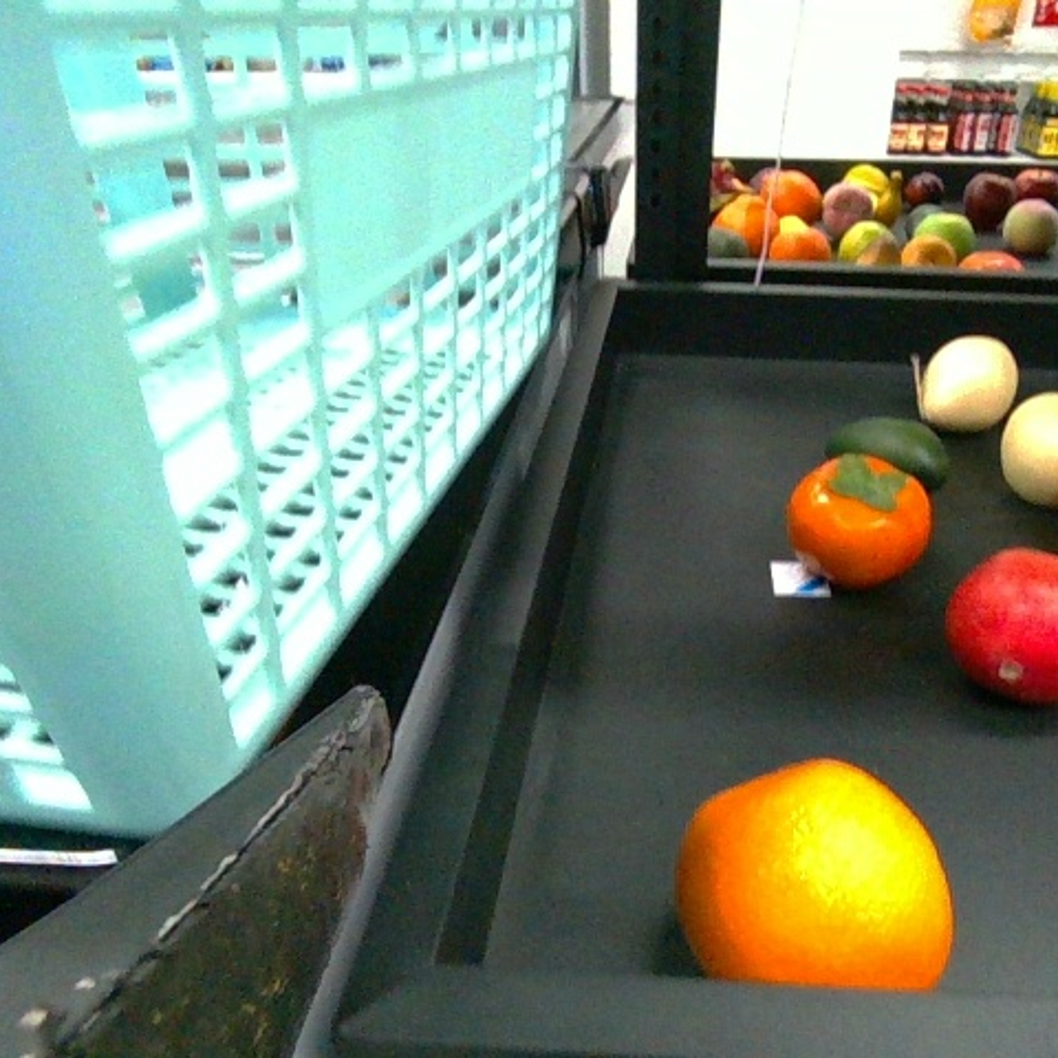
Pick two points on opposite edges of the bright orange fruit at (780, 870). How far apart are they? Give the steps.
Real size ~ 10.0 cm
Endpoints: (678, 865), (946, 879)
Size in the image = sqrt((946 - 678)**2 + (879 - 865)**2) = 268 px
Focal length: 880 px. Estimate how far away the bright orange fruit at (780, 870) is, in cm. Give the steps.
Distance from the camera = focal length * real size / size in the image = 880 * 10.0 / 268 = 32.8 cm
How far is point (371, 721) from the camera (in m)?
0.094
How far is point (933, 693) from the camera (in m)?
0.508
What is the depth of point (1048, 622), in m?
0.453
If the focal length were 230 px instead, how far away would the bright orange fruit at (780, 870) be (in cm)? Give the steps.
Distance from the camera = focal length * real size / size in the image = 230 * 10.0 / 268 = 8.6 cm
